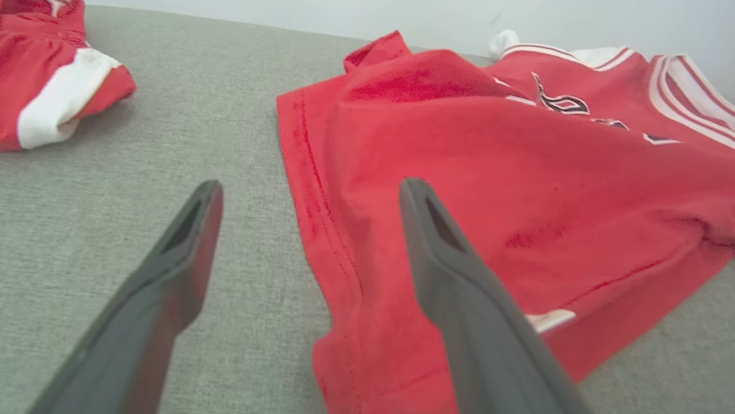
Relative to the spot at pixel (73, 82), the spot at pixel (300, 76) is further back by 118 mm.
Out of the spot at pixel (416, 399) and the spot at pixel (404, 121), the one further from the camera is the spot at pixel (404, 121).
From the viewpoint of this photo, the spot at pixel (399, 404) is 148 mm away.
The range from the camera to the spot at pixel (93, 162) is 214 mm.
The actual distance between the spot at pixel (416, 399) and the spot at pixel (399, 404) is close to 6 mm.
